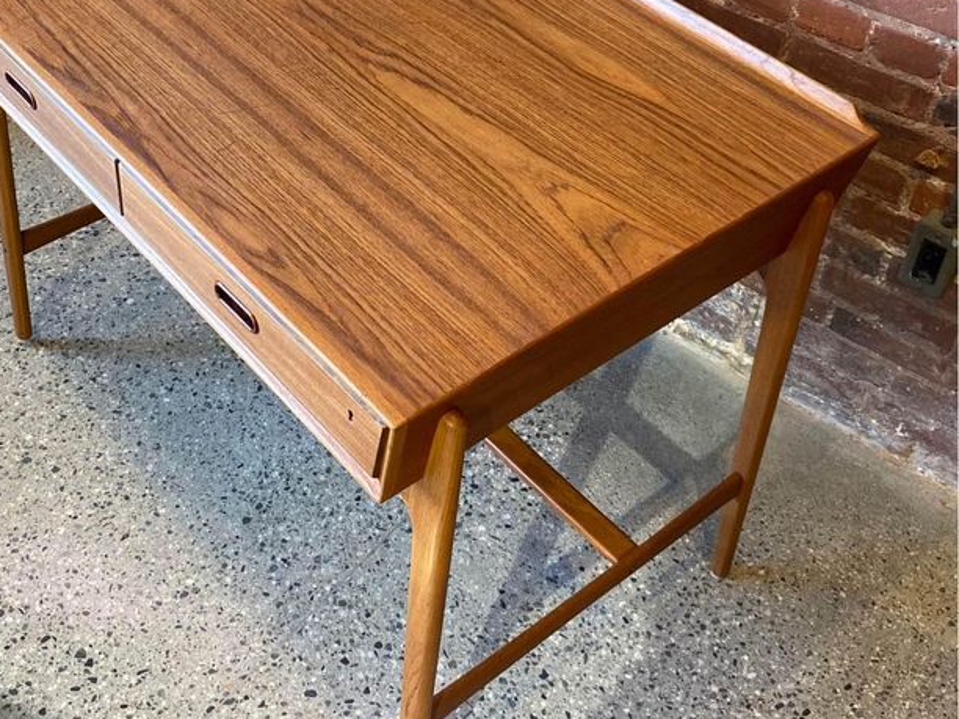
the drawer front at 253,331 or the spot at pixel 876,411 nearer to camera -> drawer front at 253,331
Checking: how far is the teak desk at 405,169 from my camera right now? Measure in m. Digits only. -> 1.97
How far into the scene is the tapered wooden leg at 427,602, counting from the camera? Measure in m. Digits only. -> 1.89
Find the distance between the spot at pixel 267,18 and the camera. Measure in m. Digits only. -> 2.18
What's the camera's distance to the spot at pixel 398,462? Measure in m. Digits only. -> 1.75
